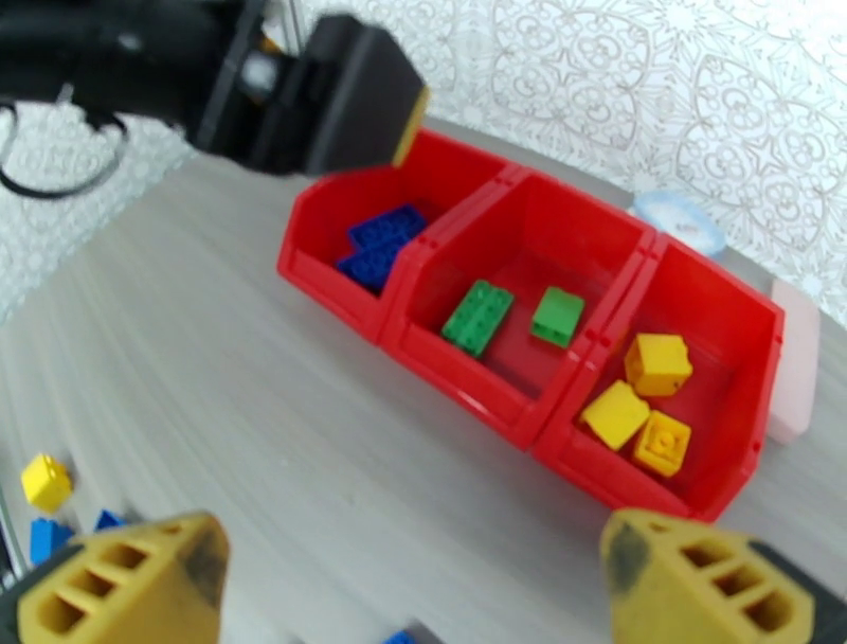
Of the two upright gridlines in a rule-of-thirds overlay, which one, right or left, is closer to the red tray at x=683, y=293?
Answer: right
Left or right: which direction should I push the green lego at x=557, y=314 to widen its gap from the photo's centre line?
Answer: right
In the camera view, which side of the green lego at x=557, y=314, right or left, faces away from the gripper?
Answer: right
